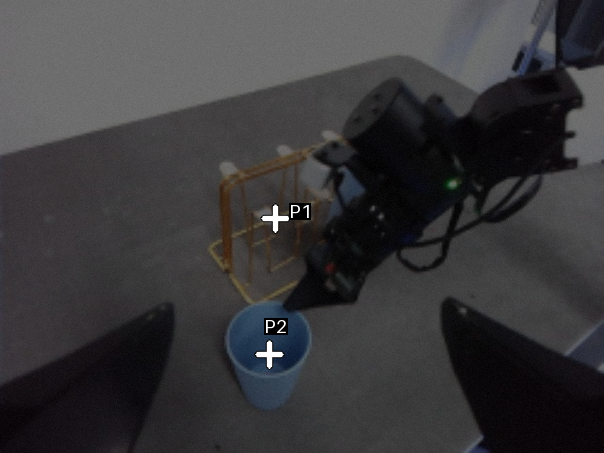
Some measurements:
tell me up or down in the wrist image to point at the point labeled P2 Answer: down
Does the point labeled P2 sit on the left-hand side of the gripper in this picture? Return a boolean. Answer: true
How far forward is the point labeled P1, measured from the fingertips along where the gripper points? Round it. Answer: 34cm
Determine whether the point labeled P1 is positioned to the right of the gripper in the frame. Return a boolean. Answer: false
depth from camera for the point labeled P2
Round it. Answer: 49cm
